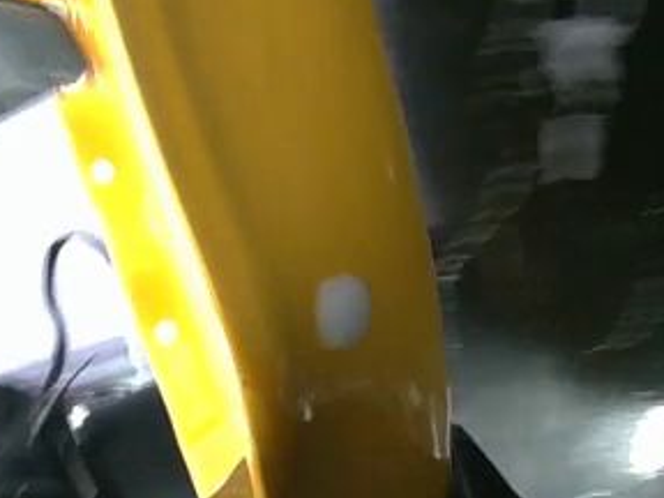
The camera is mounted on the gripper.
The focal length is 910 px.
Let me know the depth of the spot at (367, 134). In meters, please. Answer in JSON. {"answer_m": 0.091}
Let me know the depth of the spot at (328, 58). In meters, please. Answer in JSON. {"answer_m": 0.087}
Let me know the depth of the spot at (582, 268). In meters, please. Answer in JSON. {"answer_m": 0.149}
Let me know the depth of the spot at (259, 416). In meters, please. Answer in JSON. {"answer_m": 0.088}
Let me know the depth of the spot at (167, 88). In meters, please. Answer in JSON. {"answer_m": 0.077}
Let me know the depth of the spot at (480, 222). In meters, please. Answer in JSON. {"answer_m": 0.176}
